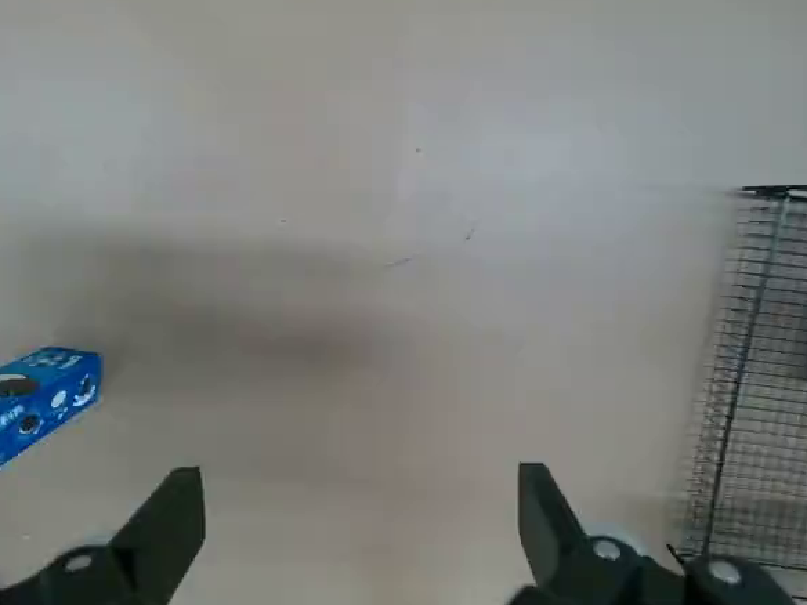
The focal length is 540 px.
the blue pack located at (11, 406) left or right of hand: left
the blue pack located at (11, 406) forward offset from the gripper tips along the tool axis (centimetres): 29
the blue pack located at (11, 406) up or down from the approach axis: down
